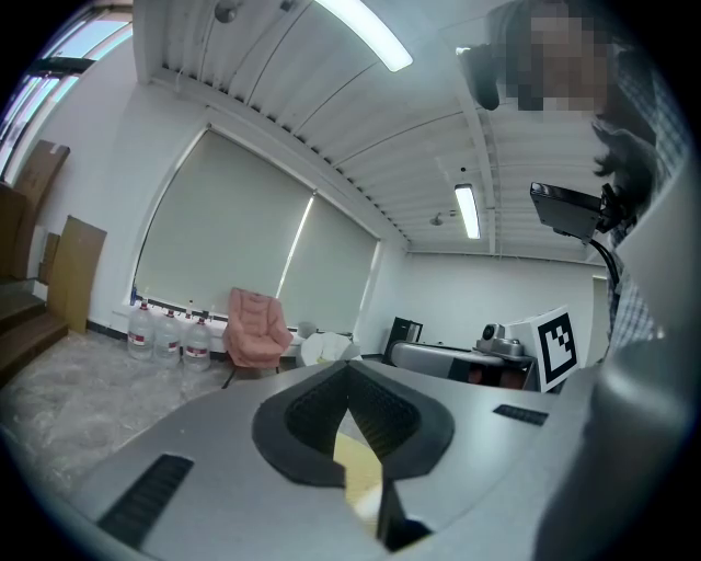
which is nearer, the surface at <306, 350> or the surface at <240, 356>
the surface at <240, 356>
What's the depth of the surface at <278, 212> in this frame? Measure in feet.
approx. 5.8 feet
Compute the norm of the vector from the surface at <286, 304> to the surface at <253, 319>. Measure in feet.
approx. 1.5 feet
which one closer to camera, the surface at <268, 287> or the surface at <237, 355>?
the surface at <237, 355>
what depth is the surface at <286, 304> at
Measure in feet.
approx. 6.3 feet
